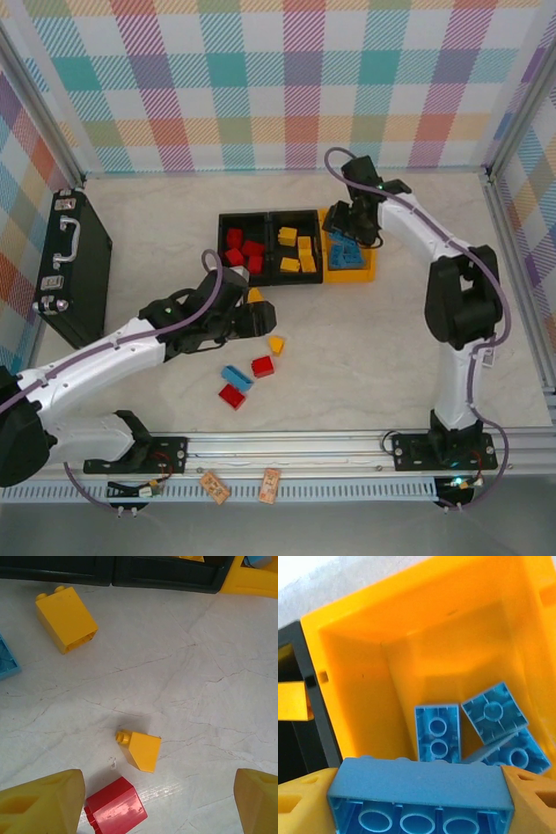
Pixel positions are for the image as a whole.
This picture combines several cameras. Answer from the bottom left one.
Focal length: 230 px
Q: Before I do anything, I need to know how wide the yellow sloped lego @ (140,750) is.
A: 3.4 cm
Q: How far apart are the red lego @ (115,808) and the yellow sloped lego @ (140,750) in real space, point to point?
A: 5.0 cm
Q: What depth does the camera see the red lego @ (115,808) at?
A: 18.4 cm
